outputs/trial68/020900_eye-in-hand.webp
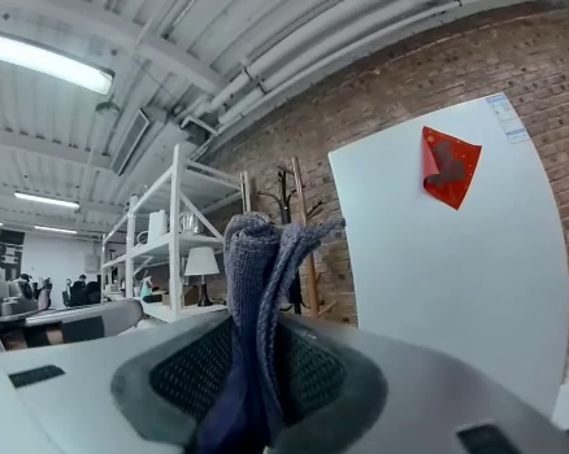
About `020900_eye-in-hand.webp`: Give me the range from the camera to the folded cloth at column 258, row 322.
0.08 meters
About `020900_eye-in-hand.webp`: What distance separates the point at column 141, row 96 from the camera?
1.34 meters
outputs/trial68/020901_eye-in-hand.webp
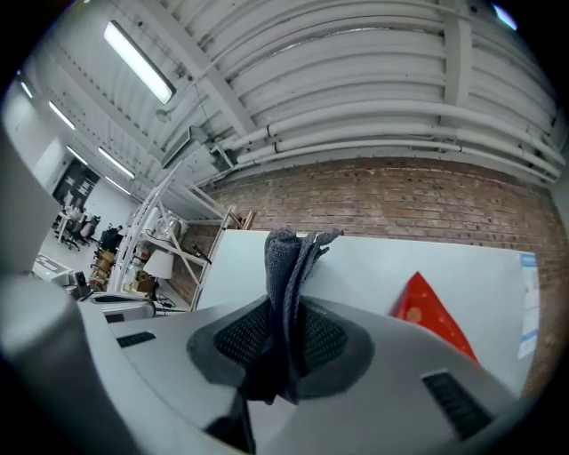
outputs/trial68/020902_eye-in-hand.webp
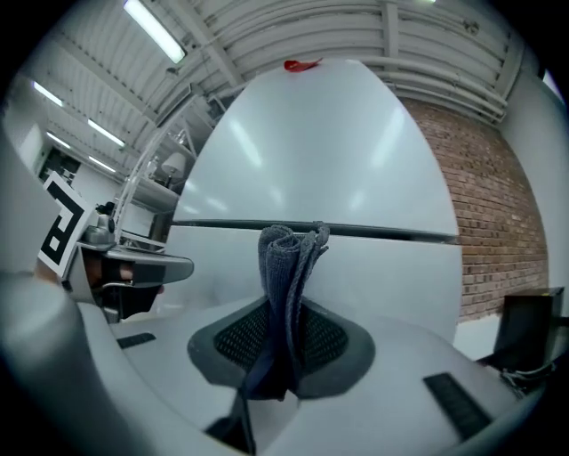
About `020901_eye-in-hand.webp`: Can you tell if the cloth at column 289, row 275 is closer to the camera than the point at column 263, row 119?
yes
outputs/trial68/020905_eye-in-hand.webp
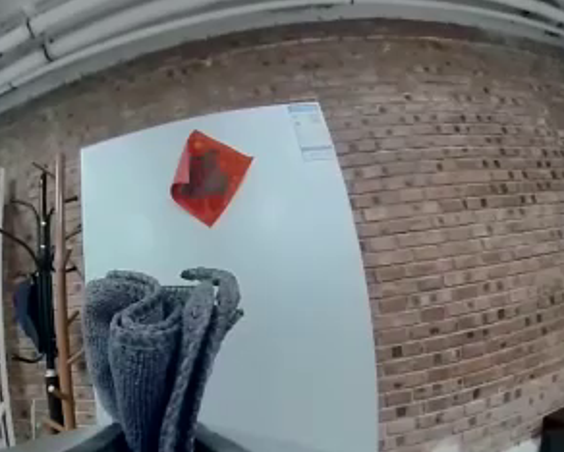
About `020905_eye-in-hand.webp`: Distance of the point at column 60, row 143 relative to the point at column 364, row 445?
1.67 meters
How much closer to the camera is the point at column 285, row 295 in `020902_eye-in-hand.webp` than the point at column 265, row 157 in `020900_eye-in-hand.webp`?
1.42 meters
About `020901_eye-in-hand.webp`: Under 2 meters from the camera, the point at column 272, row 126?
yes
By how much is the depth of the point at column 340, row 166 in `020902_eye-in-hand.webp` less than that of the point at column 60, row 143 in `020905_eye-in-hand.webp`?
1.03 meters
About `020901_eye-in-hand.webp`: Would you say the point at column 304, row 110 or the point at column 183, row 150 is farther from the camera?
the point at column 183, row 150
